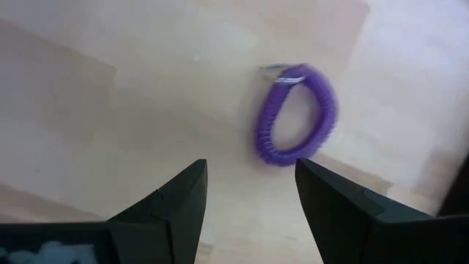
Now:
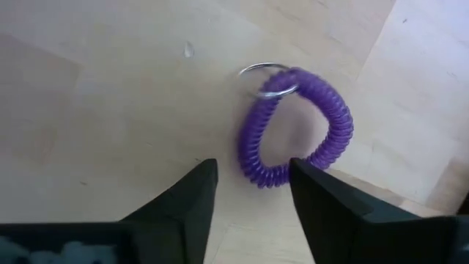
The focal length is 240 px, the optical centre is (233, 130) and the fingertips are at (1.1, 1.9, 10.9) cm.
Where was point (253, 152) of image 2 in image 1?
[267, 137]
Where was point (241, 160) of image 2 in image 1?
[257, 144]
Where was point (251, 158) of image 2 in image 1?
[265, 143]
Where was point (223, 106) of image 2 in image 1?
[231, 99]
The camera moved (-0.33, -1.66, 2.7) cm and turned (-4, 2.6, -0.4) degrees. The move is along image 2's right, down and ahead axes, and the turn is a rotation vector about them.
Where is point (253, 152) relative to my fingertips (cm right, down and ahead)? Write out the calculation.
Same point in image 1: (267, 137)
Lens distortion: small
With the camera's turn undone = (267, 137) rotated by (4, -2.6, 0.4) degrees = (256, 120)
Shift in y = 120 - 152 = -32 px
Pixels from centre = 120 - 130 = -10 px
Depth = (focal length * move down - pixels from centre * move ahead) / shift = (240 * (-1.66) - (-10) * 2.7) / (-32) = (-398.4 - (-27)) / (-32) = -371.4 / (-32) = 11.6 cm
Right of the camera = (x - centre x) * depth / focal length = (253 - 233) * 11.6 / 240 = 1.0 cm
Down from the camera = (y - centre y) * depth / focal length = (152 - 130) * 11.6 / 240 = 1.1 cm
Offset = (right, down, depth) - fingertips = (1.0, 1.1, 11.6) - (1.1, 1.9, 10.9) = (-0.1, -0.8, 0.7) cm
Is that point where the fingertips would close? maybe
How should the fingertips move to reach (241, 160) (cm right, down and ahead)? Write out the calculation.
Same point in image 1: (257, 144)
Lens distortion: small
With the camera's turn undone = (257, 144) rotated by (4, -2.6, 0.4) degrees = (246, 127)
Shift in y = 127 - 160 = -33 px
Pixels from centre = 127 - 130 = -3 px
Depth = (focal length * move down - pixels from centre * move ahead) / shift = (240 * (-1.66) - (-3) * 2.7) / (-33) = (-398.4 - (-8.1)) / (-33) = -390.3 / (-33) = 11.8 cm
Right of the camera = (x - centre x) * depth / focal length = (241 - 233) * 11.8 / 240 = 0.4 cm
Down from the camera = (y - centre y) * depth / focal length = (160 - 130) * 11.8 / 240 = 1.5 cm
Offset = (right, down, depth) - fingertips = (0.4, 1.5, 11.8) - (1.1, 1.9, 10.9) = (-0.7, -0.4, 0.9) cm
Is that point where the fingertips would close? maybe
